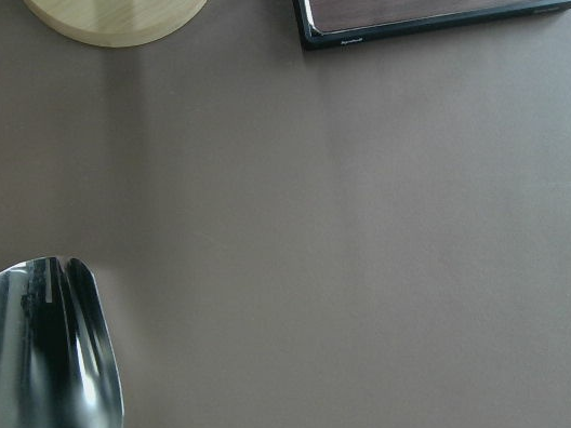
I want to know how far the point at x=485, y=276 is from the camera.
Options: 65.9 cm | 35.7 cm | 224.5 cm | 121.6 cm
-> 35.7 cm
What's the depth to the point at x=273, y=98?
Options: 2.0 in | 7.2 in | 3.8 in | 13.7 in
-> 13.7 in
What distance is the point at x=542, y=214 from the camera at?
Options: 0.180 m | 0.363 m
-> 0.363 m
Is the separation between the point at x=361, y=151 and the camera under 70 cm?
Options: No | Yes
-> Yes
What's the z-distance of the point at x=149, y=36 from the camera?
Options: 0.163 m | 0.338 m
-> 0.338 m
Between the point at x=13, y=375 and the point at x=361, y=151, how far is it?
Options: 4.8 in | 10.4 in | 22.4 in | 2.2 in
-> 10.4 in
